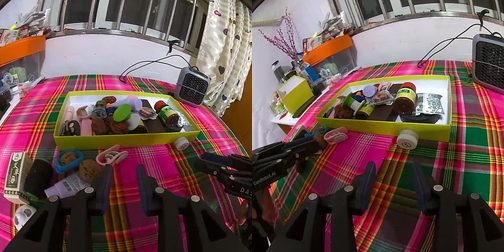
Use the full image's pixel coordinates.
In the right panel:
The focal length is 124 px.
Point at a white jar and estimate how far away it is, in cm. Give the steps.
Location: (407, 139)
Endpoints: (397, 136), (417, 141)
Apparent size = sqrt((417 - 397)^2 + (141 - 136)^2) = 21 px
Physical size ≈ 2.7 cm
Depth = focal length * physical size / apparent size = 124 * 2.7 / 21 = 15.9 cm
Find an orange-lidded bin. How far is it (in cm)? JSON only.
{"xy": [330, 47], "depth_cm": 40.8}
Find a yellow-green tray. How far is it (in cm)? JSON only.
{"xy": [384, 128], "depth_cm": 18.3}
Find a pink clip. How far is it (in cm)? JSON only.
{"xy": [335, 136], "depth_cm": 20.6}
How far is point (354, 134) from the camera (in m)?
0.219
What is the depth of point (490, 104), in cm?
18.6
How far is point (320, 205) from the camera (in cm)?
6.1
